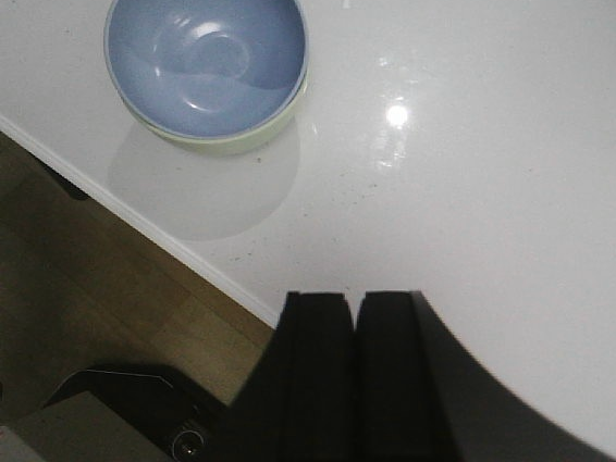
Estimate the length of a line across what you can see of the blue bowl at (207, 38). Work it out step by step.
Actual span ≈ 13.3 cm
Edge pixels: (104, 32), (306, 60)
Span in pixels = sqrt((306 - 104)^2 + (60 - 32)^2) = 204 px
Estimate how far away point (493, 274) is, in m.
0.38
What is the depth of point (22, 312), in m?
1.06
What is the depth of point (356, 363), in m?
0.10
